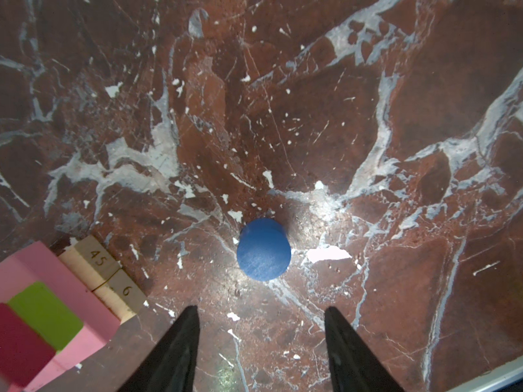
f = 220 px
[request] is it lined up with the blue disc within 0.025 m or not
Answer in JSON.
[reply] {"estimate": true}
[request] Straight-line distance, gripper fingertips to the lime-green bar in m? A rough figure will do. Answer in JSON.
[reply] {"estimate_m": 0.10}
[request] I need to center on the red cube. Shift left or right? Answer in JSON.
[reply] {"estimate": "left"}
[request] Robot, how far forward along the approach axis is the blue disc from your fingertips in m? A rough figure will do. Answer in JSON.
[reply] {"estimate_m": 0.03}
